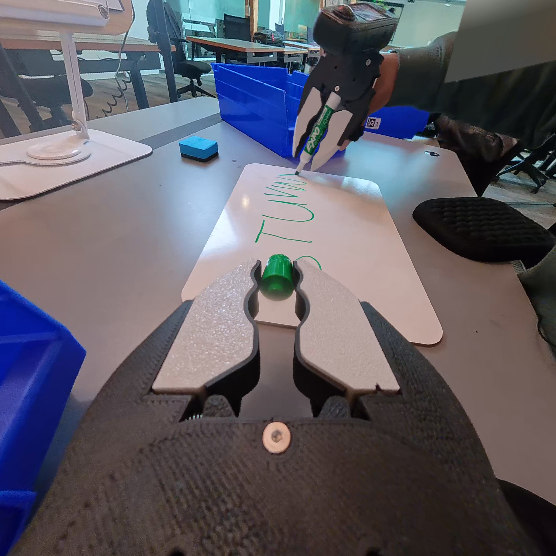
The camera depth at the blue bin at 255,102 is 44.4 cm.
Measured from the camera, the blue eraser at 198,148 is 38.4 cm away.
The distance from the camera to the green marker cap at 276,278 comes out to 11.8 cm.
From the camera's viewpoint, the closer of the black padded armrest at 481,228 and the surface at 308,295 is the surface at 308,295.
